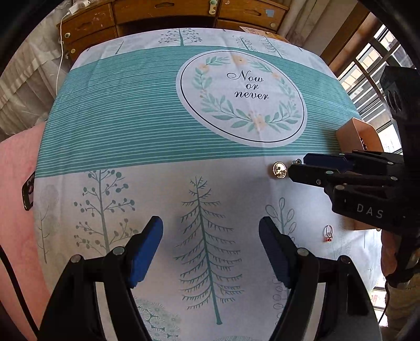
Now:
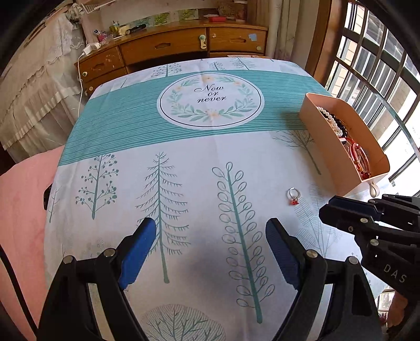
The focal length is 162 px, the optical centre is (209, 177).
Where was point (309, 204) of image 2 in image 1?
[336, 239]
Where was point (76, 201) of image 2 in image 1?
[77, 243]
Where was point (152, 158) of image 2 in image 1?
[186, 187]
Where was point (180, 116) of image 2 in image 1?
[217, 117]
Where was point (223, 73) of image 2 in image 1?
[256, 55]
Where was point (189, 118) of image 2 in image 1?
[229, 122]
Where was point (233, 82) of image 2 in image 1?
[271, 73]
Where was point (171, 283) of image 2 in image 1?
[223, 323]
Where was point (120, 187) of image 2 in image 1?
hidden
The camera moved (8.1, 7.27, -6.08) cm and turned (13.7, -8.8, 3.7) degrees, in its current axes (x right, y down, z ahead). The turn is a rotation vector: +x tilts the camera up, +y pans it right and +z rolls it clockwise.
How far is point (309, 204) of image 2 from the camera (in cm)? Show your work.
Same point in image 1: (336, 239)
Lens distortion: too large to triangulate
Estimated depth ≈ 16.9 cm
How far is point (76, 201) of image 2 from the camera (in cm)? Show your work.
Same point in image 1: (77, 243)
Lens distortion: too large to triangulate
Estimated depth ≈ 18.2 cm
